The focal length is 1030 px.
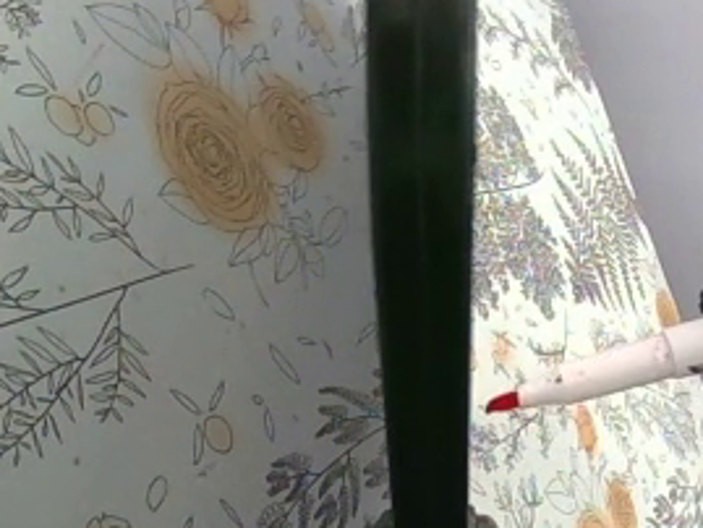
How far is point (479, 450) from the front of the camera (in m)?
0.33

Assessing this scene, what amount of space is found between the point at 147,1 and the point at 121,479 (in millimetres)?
127

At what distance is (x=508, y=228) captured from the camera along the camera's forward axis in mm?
417

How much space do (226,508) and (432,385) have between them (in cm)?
17.0

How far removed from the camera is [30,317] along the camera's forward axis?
0.20m

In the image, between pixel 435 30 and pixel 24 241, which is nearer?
pixel 435 30

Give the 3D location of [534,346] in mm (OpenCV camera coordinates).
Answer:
(72, 33, 400)

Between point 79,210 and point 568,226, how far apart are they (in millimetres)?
298

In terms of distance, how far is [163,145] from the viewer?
0.848ft

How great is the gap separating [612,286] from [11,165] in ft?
1.15

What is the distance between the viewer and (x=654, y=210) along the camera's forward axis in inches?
25.08

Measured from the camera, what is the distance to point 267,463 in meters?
0.24

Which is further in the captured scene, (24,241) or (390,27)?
(24,241)

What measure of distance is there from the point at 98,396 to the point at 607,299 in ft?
1.08

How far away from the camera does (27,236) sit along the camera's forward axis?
0.21 m

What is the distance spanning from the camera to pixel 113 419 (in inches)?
8.34

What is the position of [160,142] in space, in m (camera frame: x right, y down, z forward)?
(-0.045, -0.028, 0.258)

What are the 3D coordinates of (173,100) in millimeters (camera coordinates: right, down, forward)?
(-43, -39, 268)

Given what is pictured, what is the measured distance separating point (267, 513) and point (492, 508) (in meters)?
0.11

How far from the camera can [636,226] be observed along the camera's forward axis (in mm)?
573
